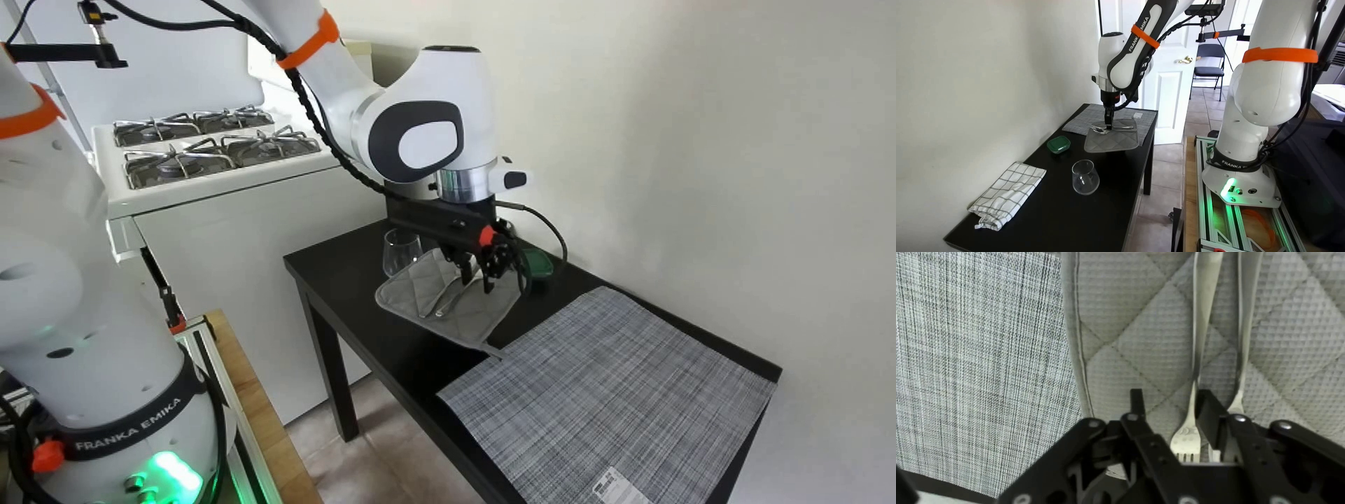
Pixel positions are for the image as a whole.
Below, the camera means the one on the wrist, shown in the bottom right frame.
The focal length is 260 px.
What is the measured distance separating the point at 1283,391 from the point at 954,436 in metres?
0.393

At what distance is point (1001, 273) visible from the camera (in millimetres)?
255

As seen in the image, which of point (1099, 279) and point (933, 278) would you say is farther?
point (933, 278)

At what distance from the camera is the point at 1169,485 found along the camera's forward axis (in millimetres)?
75

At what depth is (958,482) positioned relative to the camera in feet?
1.305

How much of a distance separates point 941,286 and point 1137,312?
0.235 meters

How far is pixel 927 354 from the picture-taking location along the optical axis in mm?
303

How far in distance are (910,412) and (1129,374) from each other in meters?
0.341

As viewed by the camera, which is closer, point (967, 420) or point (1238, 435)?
point (1238, 435)

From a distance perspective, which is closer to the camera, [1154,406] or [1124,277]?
[1124,277]

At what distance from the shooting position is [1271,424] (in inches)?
4.78

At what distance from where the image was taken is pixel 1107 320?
15.3cm

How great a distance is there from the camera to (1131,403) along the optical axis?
0.146 m

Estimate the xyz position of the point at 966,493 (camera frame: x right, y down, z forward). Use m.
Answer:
(-0.247, 0.182, 0.409)

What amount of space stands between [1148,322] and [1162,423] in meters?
0.074

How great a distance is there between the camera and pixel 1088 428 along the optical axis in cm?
11.5

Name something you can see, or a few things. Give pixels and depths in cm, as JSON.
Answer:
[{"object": "fork", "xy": [1186, 441], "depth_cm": 18.6}, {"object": "woven gray placemat", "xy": [980, 357], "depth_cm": 29.9}]

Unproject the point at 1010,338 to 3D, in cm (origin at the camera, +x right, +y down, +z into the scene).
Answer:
(-12.4, -4.6, 28.6)
